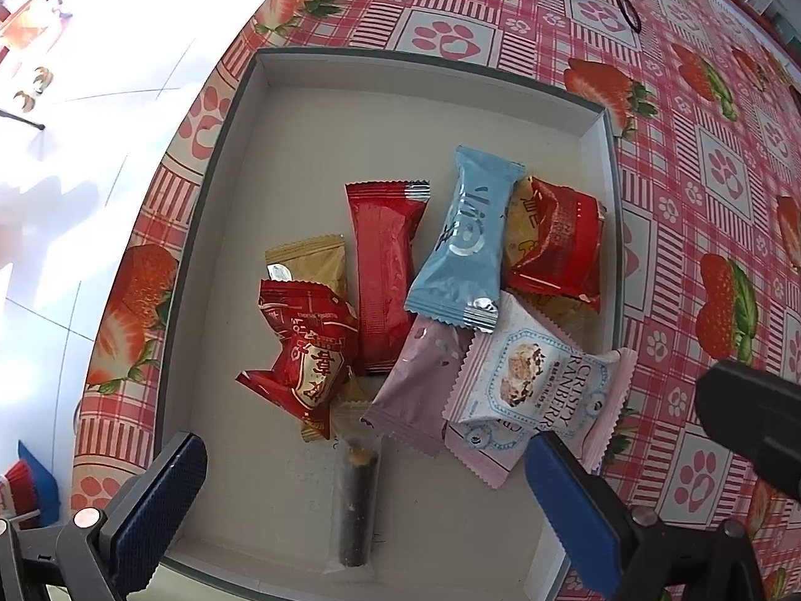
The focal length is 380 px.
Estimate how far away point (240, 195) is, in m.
0.188
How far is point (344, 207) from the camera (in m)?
0.185
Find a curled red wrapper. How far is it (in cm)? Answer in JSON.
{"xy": [561, 266], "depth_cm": 14.3}
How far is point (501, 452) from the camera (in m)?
0.158
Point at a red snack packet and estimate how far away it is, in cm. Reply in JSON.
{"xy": [313, 324], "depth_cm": 14.4}
